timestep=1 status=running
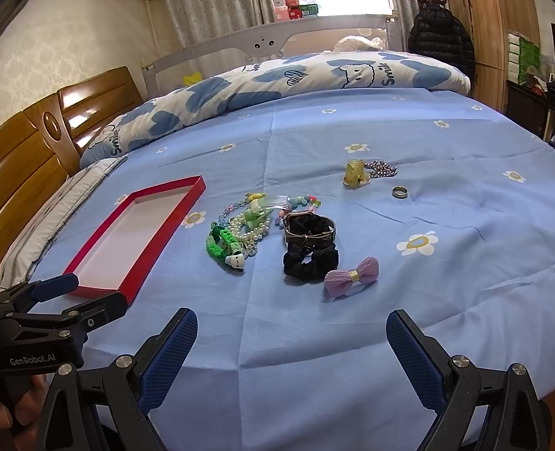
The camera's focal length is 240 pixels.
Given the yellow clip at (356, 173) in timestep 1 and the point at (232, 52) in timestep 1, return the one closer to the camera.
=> yellow clip at (356, 173) in timestep 1
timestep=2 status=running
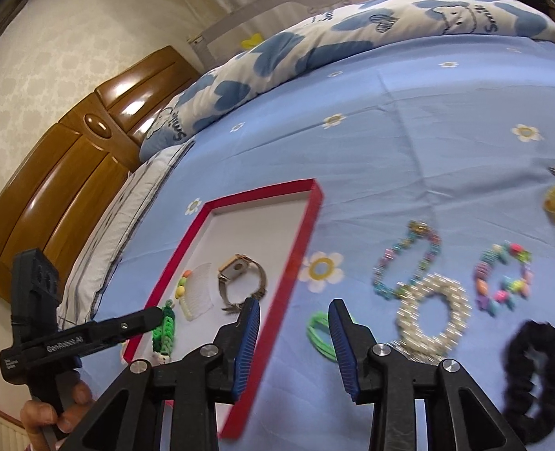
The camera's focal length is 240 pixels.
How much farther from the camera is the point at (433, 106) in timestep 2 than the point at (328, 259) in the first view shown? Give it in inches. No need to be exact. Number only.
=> 2
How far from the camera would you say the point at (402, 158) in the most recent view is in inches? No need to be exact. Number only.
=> 10
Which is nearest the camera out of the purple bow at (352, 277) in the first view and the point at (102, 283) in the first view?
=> purple bow at (352, 277) in the first view
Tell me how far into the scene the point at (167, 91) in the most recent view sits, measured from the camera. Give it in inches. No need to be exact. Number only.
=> 48
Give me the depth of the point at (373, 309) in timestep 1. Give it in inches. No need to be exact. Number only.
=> 7
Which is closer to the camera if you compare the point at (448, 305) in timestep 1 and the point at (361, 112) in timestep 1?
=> point at (448, 305) in timestep 1
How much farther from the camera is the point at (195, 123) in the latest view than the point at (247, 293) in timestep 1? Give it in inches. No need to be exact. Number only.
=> 24
